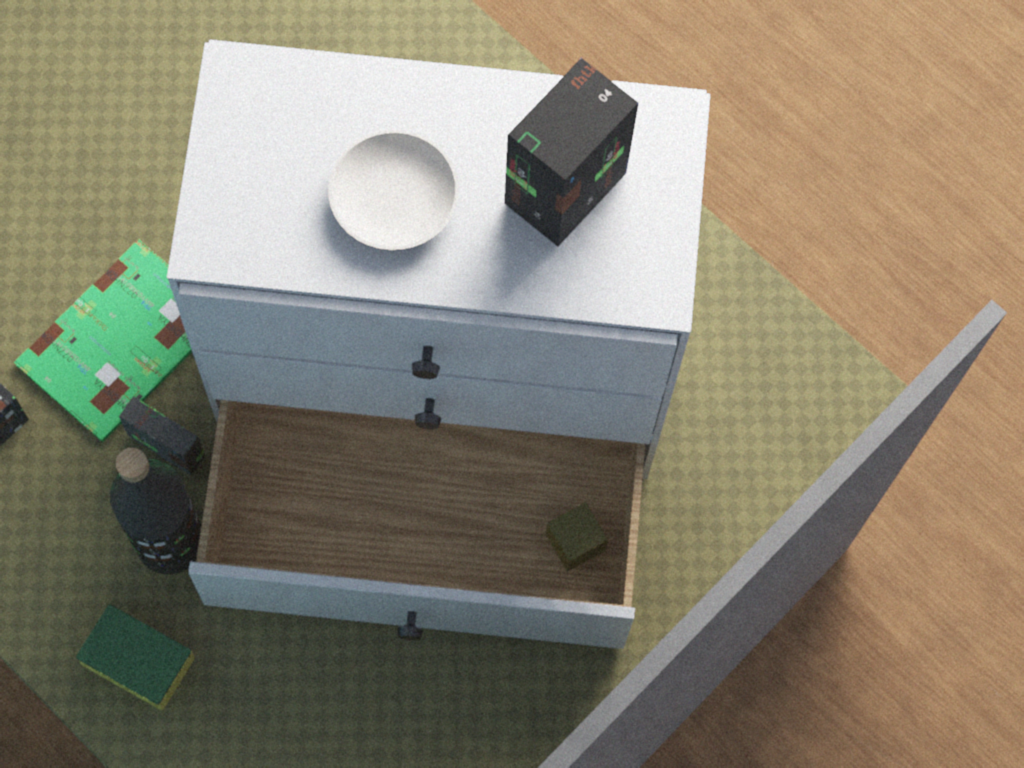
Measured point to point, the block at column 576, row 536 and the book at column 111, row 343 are 0.57 m apart.
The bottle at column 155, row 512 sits 2.22 m from the camera.
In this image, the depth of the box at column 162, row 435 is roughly 2.38 m.
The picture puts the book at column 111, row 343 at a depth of 2.48 m.
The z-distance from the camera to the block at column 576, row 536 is 2.37 m.
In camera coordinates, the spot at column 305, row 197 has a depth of 2.04 m.
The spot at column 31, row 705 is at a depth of 3.01 m.
